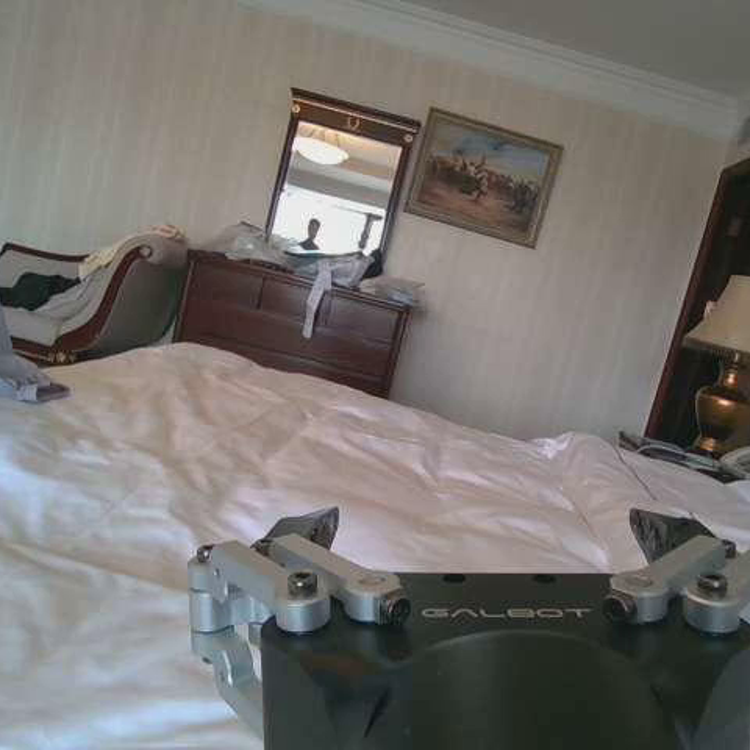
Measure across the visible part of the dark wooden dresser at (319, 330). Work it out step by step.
Actual size ≈ 114.1 cm
Opposite edges: (185, 294), (397, 351)
Size in pixels = sqrt((397 - 185)^2 + (351 - 294)^2) = 220 px
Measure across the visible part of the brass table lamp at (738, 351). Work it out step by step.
Actual size ≈ 59.8 cm
Opposite edges: (735, 275), (741, 425)
Size in pixels = sqrt((741 - 735)^2 + (425 - 275)^2) = 150 px
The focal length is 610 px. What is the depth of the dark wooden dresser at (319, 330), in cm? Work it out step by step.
Distance = focal length * actual size / size in pixels = 610 * 114.1 / 220 = 316.4 cm
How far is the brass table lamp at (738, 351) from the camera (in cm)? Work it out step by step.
Distance = focal length * actual size / size in pixels = 610 * 59.8 / 150 = 243.2 cm
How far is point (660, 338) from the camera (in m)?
3.780
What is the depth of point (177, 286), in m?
3.385
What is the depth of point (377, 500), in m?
0.908
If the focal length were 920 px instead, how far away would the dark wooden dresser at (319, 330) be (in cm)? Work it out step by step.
Distance = focal length * actual size / size in pixels = 920 * 114.1 / 220 = 477.1 cm
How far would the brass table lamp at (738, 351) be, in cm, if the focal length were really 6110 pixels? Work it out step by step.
Distance = focal length * actual size / size in pixels = 6110 * 59.8 / 150 = 2435.9 cm
